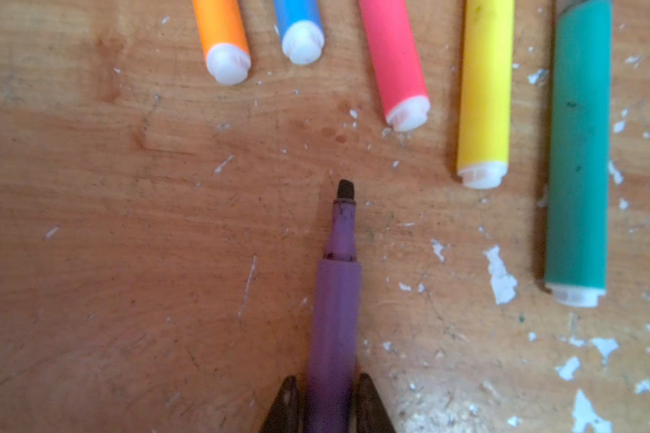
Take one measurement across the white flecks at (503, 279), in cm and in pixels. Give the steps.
Actual span ≈ 2.0 cm
Edge pixels: (494, 246), (509, 301)
Span in the image = √((509 − 494)² + (301 − 246)²) = 57 px
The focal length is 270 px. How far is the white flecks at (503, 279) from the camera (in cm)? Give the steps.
Distance = focal length × actual span / span in the image = 270 × 2.0 / 57 = 9.5 cm
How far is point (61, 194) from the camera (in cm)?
10.0
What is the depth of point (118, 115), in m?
0.102
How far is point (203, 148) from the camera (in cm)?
10.2
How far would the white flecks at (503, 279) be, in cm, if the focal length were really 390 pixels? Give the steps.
Distance = focal length × actual span / span in the image = 390 × 2.0 / 57 = 13.7 cm
